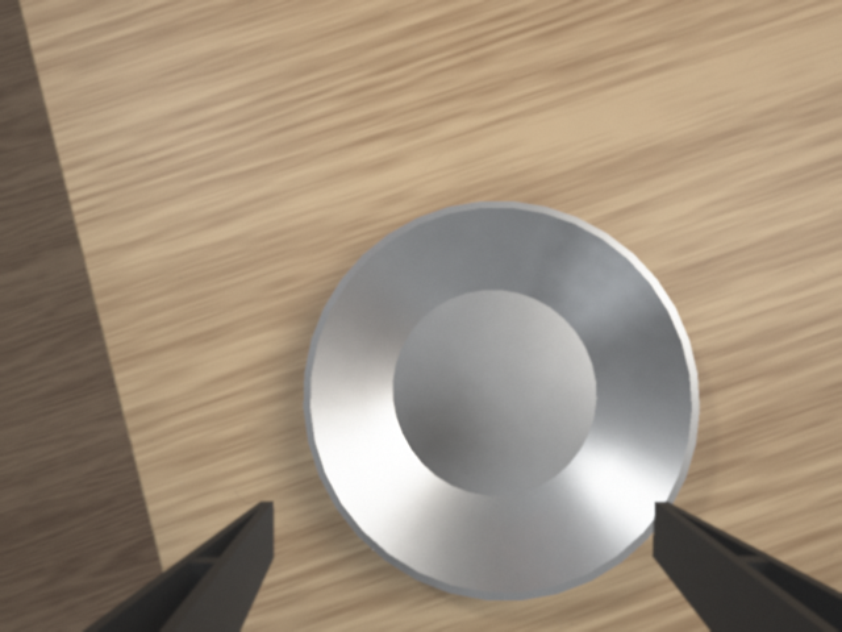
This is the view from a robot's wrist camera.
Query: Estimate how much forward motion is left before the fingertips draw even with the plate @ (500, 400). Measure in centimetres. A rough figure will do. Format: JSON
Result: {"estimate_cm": 13}
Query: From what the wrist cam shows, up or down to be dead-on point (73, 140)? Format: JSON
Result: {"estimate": "up"}
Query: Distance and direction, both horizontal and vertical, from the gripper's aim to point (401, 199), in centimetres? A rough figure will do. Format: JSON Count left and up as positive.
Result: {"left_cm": 2, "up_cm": 9}
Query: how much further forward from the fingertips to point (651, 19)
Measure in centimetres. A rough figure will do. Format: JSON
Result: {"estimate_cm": 17}
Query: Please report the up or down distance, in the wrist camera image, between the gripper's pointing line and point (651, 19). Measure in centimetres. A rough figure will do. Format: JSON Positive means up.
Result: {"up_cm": 18}
